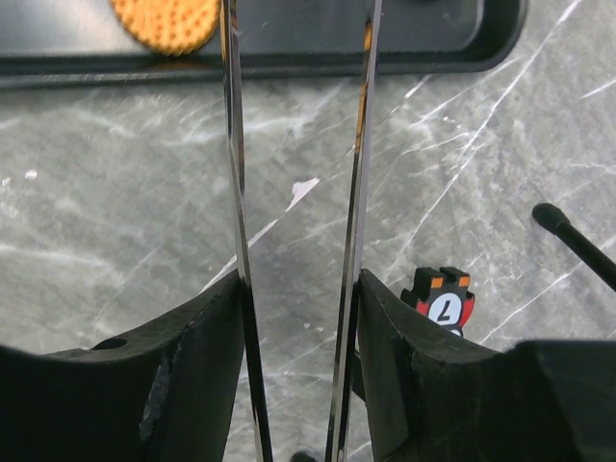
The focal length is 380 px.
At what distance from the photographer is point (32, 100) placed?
0.170m

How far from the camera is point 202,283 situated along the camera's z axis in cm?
21.9

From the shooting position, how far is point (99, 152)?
0.605 ft

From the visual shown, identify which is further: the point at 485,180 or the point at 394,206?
the point at 485,180

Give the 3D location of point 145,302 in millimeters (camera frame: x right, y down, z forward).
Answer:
(-94, 41, 210)

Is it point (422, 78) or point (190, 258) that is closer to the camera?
point (190, 258)

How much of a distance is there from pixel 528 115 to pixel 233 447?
0.320 m

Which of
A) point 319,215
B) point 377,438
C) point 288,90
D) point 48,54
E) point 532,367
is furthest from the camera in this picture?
point 319,215

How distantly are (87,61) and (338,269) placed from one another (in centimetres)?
17.8

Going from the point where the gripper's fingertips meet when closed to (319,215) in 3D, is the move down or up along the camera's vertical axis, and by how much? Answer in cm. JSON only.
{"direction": "up", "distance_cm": 2.7}

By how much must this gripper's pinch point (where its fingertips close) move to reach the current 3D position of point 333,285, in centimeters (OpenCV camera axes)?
(1.7, 1.9, 10.4)

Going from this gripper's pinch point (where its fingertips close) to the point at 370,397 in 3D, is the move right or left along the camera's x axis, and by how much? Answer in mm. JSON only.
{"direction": "right", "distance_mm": 21}

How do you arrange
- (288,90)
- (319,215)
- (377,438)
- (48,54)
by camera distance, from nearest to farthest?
(377,438), (48,54), (288,90), (319,215)

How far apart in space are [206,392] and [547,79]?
0.317 m

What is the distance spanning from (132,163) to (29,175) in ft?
0.147

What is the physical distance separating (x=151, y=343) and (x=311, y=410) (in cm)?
22.4

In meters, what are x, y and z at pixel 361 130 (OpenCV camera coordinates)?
(0.028, -0.060, 0.232)

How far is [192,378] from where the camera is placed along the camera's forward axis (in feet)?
0.271

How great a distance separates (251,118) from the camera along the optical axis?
0.208 metres

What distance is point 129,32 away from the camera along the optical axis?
171 millimetres

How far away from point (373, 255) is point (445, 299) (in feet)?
0.205

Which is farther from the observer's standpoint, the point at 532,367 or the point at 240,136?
the point at 240,136

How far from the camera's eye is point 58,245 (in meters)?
0.187

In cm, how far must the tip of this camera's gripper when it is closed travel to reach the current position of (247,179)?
8.7

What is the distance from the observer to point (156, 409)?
6.5cm

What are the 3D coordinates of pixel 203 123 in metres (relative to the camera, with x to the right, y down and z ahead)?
(-0.059, -0.056, 0.199)

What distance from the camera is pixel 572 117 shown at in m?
0.303
